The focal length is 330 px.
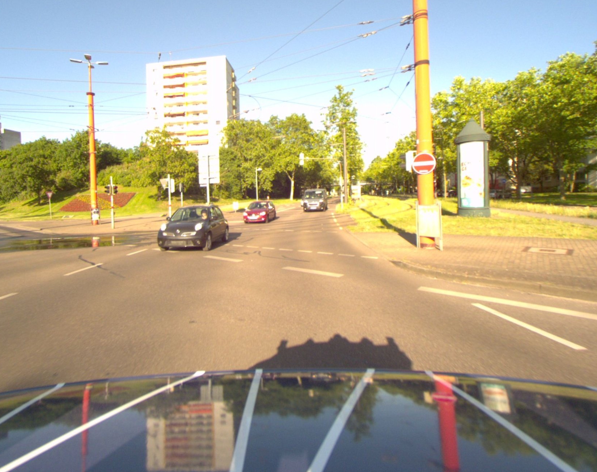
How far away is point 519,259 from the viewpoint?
8.78m

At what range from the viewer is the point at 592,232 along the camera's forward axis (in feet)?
42.5

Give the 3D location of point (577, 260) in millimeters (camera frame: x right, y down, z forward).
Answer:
(6294, 502, 8554)

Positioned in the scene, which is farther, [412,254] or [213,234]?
[213,234]

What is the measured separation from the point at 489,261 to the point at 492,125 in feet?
128

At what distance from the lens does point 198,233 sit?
395 inches

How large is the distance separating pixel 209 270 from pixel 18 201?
6229 centimetres

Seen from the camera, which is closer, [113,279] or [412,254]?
[113,279]

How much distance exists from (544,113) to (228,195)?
4704 centimetres

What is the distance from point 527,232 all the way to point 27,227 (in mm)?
30570

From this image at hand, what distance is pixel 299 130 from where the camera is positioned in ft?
231

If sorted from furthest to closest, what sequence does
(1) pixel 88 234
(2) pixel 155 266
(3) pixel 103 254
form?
(1) pixel 88 234 > (3) pixel 103 254 > (2) pixel 155 266

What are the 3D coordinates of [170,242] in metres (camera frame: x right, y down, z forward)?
(-4.04, 0.21, 9.91)

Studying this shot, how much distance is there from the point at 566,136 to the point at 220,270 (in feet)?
149

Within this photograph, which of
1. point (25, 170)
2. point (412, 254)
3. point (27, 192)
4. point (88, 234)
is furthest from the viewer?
point (27, 192)

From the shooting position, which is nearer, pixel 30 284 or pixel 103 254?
pixel 30 284

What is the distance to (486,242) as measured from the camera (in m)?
11.3

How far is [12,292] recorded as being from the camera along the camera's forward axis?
598cm

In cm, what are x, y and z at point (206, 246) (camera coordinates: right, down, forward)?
(-297, 33, 1022)

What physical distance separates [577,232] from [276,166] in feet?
206

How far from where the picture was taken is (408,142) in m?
54.8

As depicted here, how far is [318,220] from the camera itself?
23185 mm

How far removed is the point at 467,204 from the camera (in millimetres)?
18710
